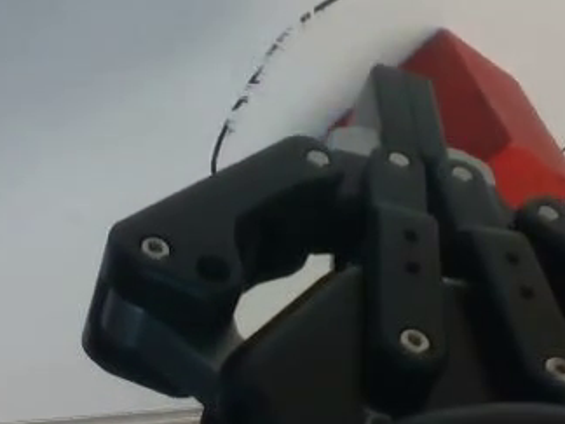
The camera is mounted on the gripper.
<question>In this picture, how far from the camera is the red cube @ (494, 117) (inches)? No need to be exact.</question>
<answer>~13 in</answer>
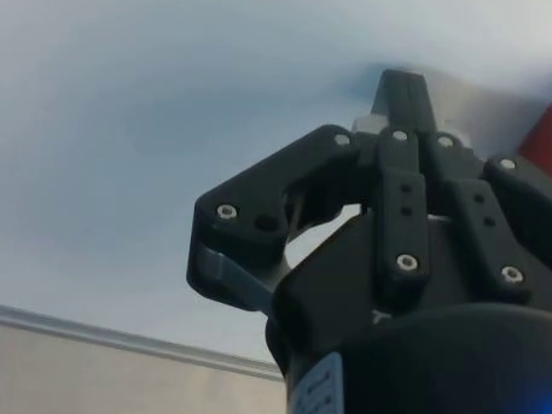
<question>In this picture, how far from the camera is point (355, 261) (inches)? No need to be exact.</question>
<answer>~6 in</answer>
